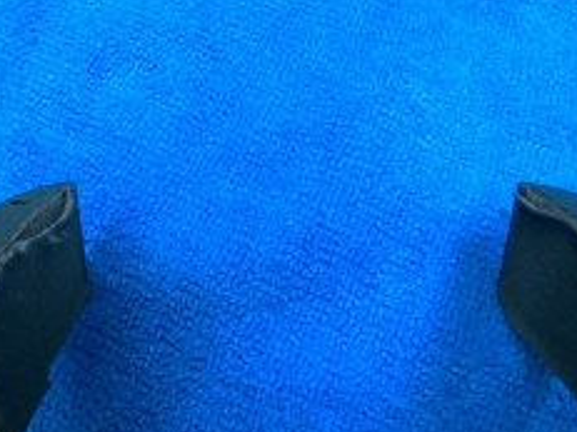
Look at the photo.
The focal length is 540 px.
Which one is more in the foreground, the spot at 415,270 or the spot at 320,96?
(A) the spot at 415,270
(B) the spot at 320,96
Answer: (A)
Estimate the real-world distance between the spot at 538,415 and the cloth near 313,181.
(A) 0.114 metres
(B) 0.177 metres
(C) 0.073 metres
(D) 0.047 metres
Answer: (C)
From the viewpoint of this shot, is the spot at 538,415 under 0.05 metres away?
(A) Yes
(B) No
Answer: (B)
What's the range from the camera to the cloth near 313,181?
(A) 0.292 metres
(B) 0.142 metres
(C) 0.418 metres
(D) 0.204 metres
Answer: (B)
How far is the spot at 505,61 from me, looking through this camera?
(A) 0.262 metres
(B) 0.423 metres
(C) 0.683 metres
(D) 0.162 metres
Answer: (D)
Which one is closer to the lens, the spot at 216,408 or the spot at 538,280, in this image?
(A) the spot at 216,408
(B) the spot at 538,280
Answer: (B)
